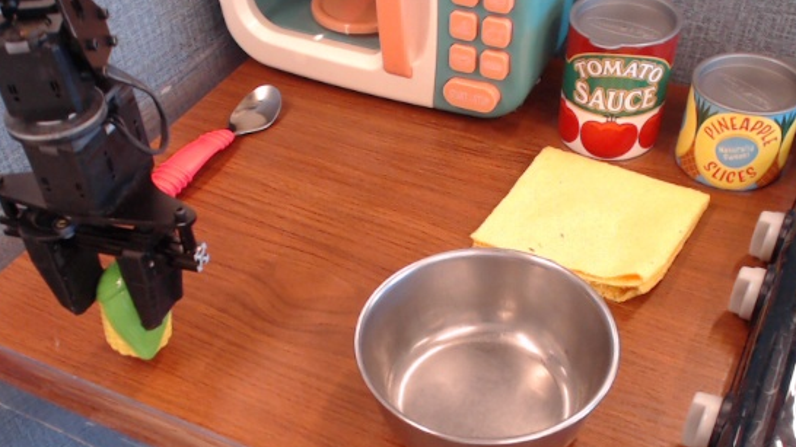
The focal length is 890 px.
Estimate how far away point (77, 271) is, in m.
0.424
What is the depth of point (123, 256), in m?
0.387
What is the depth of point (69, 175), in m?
0.366
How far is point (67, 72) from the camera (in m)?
0.338
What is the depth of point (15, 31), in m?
0.334
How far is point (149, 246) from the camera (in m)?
0.385
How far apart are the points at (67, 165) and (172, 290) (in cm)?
8.5
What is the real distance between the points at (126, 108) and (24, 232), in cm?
7.5
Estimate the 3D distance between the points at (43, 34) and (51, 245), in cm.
10.5
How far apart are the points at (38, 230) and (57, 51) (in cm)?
9.8
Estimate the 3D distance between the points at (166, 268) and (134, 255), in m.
0.019
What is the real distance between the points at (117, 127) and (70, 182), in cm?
3.1
